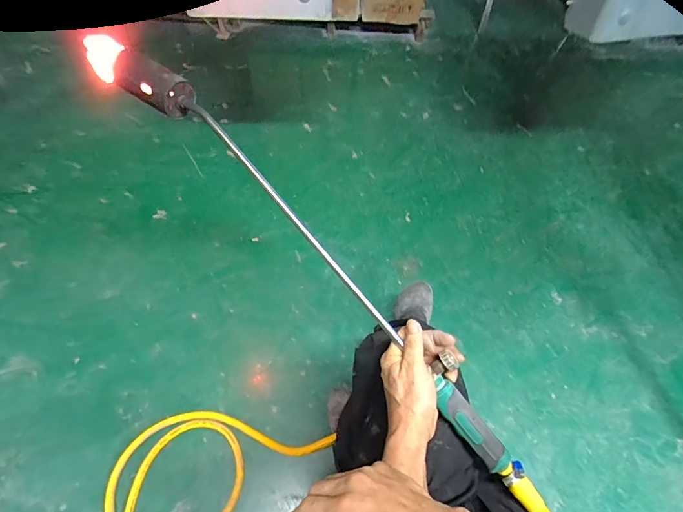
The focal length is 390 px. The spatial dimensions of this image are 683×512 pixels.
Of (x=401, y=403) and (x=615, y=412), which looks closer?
(x=401, y=403)

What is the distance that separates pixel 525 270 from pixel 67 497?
137.7 cm

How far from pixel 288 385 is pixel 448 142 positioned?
115.2cm

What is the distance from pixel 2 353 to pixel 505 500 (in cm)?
125.9

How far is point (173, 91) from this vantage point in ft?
1.530

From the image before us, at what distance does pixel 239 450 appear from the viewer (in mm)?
938

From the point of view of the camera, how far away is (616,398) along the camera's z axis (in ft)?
3.490

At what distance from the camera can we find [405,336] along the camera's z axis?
43.9cm

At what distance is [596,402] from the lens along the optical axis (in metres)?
1.057

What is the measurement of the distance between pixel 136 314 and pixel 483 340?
3.331 ft

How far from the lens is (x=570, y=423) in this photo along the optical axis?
1.015 metres

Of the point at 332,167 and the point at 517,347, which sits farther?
the point at 332,167

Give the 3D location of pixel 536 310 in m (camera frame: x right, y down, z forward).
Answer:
(0.597, 0.167, 1.182)

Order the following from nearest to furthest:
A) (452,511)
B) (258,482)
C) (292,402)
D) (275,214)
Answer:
(452,511)
(258,482)
(292,402)
(275,214)

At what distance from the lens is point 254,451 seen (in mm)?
941

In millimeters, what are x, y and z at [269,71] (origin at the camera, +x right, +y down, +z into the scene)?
(-375, -959, 2006)

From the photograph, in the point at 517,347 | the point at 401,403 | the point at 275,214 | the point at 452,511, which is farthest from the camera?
the point at 275,214

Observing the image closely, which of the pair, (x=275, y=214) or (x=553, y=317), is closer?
(x=553, y=317)

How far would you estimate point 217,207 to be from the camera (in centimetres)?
134.8

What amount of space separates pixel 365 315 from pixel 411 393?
741 millimetres

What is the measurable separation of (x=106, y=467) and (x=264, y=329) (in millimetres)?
487

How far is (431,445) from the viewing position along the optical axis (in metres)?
0.422

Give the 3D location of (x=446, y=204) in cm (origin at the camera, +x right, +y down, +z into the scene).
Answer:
(37.8, -18.5, 138.7)
